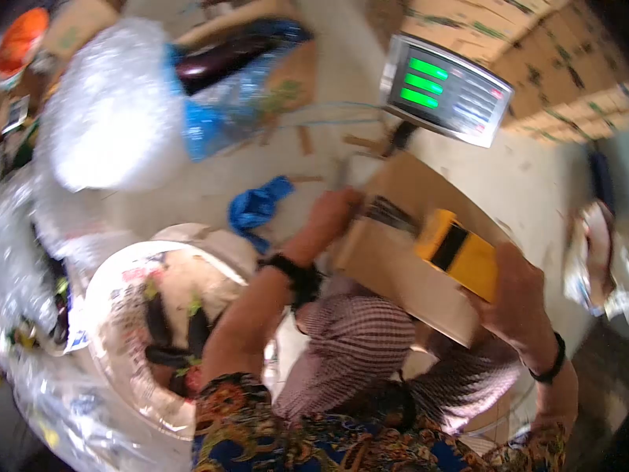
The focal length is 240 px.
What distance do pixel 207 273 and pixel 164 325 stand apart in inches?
10.74

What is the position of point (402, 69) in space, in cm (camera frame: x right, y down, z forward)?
(14.6, -27.1, 30.6)

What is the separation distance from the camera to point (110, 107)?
32.8 cm

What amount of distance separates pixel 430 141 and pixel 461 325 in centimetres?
60.7

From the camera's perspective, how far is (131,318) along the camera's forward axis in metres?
0.617

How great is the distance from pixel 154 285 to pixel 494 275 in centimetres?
85.5

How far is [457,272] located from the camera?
0.235 m

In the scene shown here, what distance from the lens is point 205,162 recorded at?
2.065ft

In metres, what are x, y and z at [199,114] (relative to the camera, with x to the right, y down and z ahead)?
(-0.229, -0.248, 0.405)

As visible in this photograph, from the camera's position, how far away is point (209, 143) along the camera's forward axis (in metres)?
0.486

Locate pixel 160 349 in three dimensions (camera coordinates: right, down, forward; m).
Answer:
(-0.539, 0.399, 0.651)

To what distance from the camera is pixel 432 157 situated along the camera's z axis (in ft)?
2.242

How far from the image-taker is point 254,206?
64.6 centimetres

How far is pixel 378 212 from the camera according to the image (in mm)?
293

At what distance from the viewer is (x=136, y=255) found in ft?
1.747

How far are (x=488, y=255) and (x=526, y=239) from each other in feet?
2.778

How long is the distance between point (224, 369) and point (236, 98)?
478 millimetres
